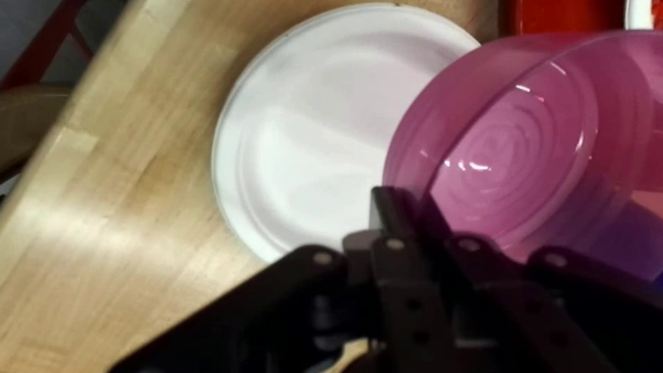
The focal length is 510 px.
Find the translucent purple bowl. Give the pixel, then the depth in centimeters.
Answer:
(512, 152), 21.0 centimeters

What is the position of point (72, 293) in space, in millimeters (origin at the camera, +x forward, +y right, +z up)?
(285, -146, -60)

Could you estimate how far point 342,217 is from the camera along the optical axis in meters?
0.28

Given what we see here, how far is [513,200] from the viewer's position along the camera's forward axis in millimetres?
221

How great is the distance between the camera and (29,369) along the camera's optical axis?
30.6 cm

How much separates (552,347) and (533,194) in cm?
14.4

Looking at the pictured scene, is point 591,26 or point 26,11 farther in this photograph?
point 26,11

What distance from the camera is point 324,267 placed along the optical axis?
0.12 metres

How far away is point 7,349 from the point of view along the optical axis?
11.64 inches

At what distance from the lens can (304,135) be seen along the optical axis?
0.25 metres

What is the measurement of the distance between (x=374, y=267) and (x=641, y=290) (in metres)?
0.06

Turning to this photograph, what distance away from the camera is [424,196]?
0.15m

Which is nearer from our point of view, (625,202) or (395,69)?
(625,202)

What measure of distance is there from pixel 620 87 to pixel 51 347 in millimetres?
322

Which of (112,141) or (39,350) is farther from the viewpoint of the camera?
(39,350)

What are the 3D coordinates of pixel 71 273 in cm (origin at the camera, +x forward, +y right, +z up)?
(27.8, -14.4, -4.8)

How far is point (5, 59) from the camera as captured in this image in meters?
1.06
